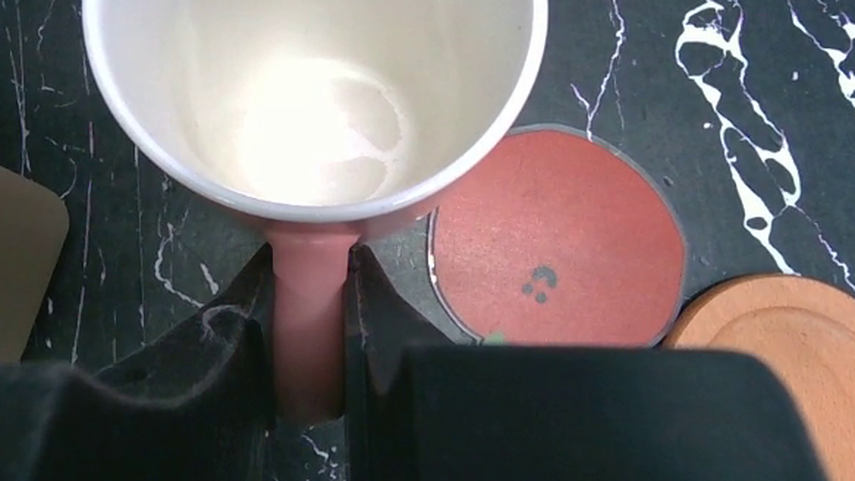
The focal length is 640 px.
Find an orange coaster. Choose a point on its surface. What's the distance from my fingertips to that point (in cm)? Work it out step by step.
Where the fingertips would meet: pixel (313, 259), depth ≈ 14.9 cm
Orange coaster: pixel (555, 239), depth ≈ 21.3 cm
Forward = object depth - fingertip depth = 21.3 - 14.9 = 6.4 cm
Right of the fingertips ≈ 7.8 cm
Down from the fingertips ≈ 0.1 cm
Distance = √(forward² + right² + down²) = √(6.4² + 7.8² + 0.1²) = 10.1 cm
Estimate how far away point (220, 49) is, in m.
0.145
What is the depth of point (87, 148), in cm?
21.4
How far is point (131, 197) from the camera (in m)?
0.212
